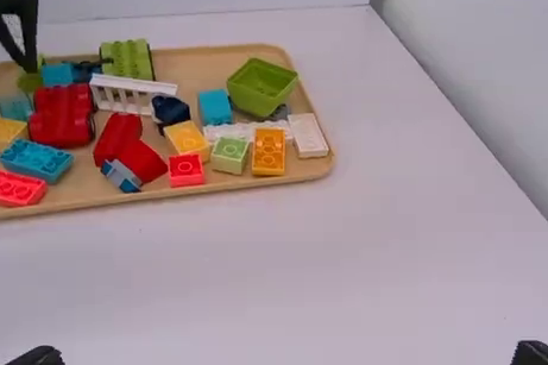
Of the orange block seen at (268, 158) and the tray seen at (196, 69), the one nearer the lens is the orange block.
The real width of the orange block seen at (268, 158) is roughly 32 millimetres.
